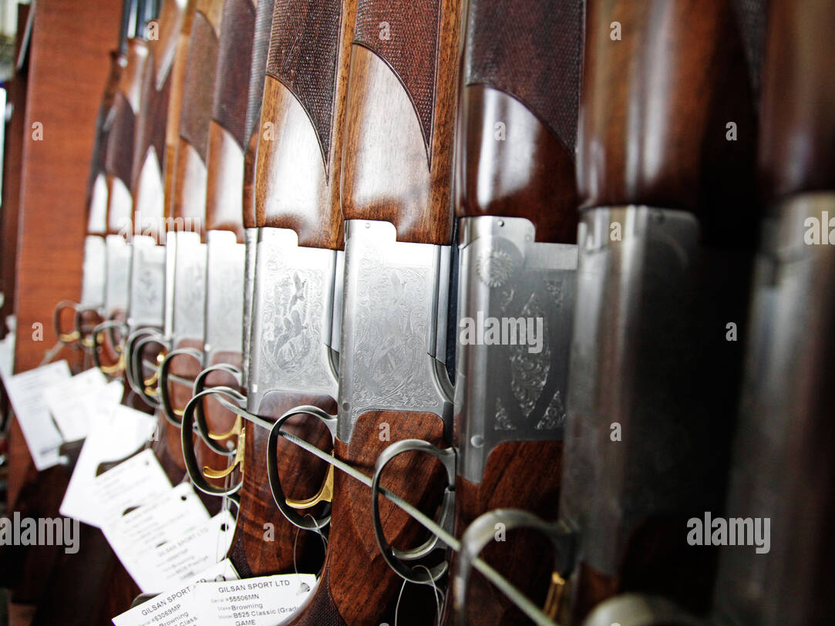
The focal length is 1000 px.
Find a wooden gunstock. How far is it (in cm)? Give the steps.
Position in the image: (124, 136)
Opposite edges: (112, 230), (136, 38)
Size in pixels = sqrt((136 - 112)^2 + (230 - 38)^2) = 193 px
True size ≈ 24.3 cm
Distance = focal length * true size / size in pixels = 1000 * 24.3 / 193 = 125.9 cm
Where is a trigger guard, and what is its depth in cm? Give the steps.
Position in the image: (443, 520)
Opposite edges: (411, 582), (418, 440)
Size in pixels = sqrt((418 - 411)^2 + (582 - 440)^2) = 142 px
True size ≈ 6.8 cm
Distance = focal length * true size / size in pixels = 1000 * 6.8 / 142 = 47.9 cm
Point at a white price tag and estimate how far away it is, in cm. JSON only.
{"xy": [171, 624], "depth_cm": 55.5}
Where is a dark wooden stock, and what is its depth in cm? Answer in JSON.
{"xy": [358, 564], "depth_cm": 54.4}
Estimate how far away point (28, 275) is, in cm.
138.3
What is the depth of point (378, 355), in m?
0.527
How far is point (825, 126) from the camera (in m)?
0.300
